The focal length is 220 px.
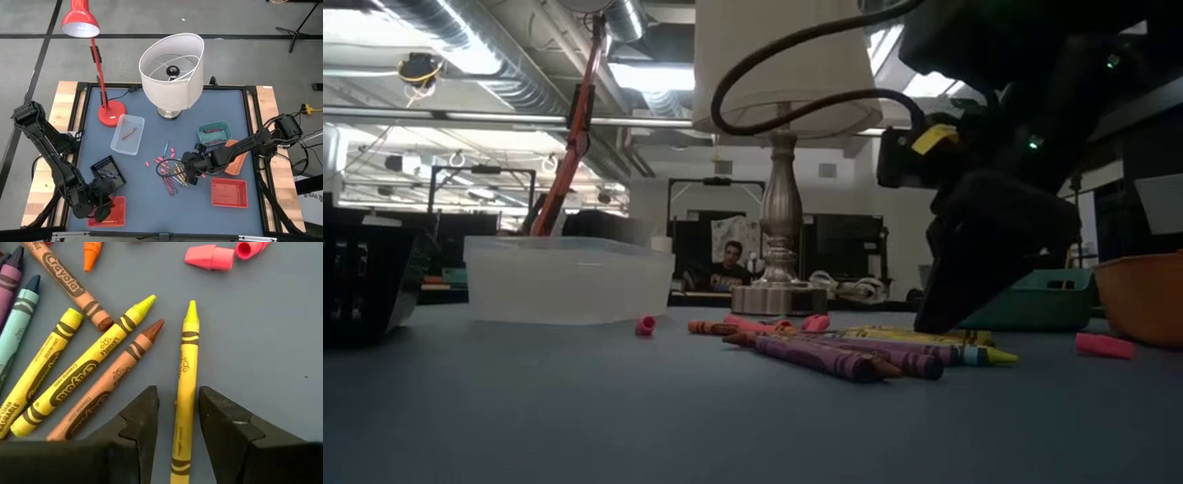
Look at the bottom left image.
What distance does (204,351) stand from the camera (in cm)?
11.4

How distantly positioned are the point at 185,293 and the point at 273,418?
0.08m

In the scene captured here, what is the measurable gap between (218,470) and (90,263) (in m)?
0.11

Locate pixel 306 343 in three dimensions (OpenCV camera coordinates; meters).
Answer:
(0.077, -0.011, 0.118)

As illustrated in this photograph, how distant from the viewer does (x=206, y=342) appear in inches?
4.50

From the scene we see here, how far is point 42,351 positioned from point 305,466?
0.345ft

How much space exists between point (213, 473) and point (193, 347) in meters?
0.06

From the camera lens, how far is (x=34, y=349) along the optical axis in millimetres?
107

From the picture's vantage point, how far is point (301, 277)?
0.401 feet

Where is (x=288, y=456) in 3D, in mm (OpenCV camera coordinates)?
(24, 18, 43)

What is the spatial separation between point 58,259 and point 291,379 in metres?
0.14

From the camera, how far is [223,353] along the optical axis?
0.11m

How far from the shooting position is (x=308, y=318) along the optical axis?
120mm

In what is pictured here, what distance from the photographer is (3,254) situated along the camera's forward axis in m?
0.11

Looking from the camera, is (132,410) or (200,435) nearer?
(132,410)

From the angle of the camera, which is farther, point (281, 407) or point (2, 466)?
point (281, 407)

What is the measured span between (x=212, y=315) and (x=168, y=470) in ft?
0.27

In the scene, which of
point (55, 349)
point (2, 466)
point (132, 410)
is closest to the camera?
point (2, 466)

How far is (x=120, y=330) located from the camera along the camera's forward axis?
10.5 cm

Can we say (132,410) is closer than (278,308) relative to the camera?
Yes

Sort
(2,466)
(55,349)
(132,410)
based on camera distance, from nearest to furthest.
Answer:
1. (2,466)
2. (132,410)
3. (55,349)

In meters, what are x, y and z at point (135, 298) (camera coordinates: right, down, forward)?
(-0.014, -0.034, 0.114)

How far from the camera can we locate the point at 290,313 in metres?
0.12
